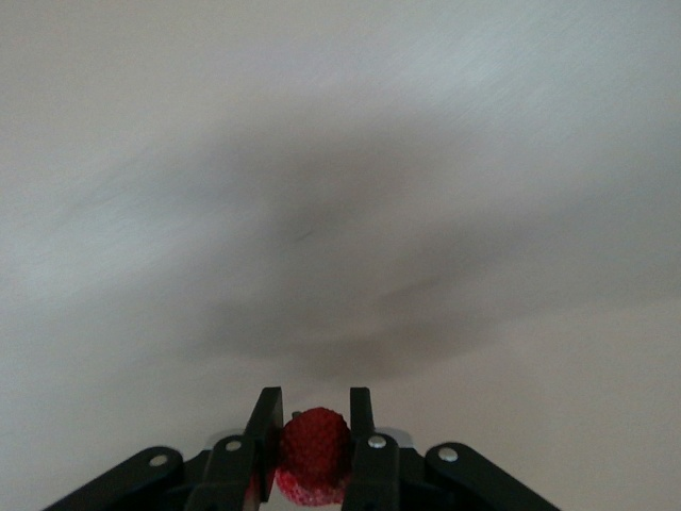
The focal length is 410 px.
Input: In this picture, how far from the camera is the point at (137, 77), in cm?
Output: 18.9 cm.
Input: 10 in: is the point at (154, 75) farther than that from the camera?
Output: No.
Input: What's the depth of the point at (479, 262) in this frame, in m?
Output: 0.200 m.
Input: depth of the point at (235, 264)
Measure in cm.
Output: 21.4 cm.
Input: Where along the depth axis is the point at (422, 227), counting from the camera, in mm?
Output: 197 mm.
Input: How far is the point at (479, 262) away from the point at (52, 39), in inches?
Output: 8.9 in.
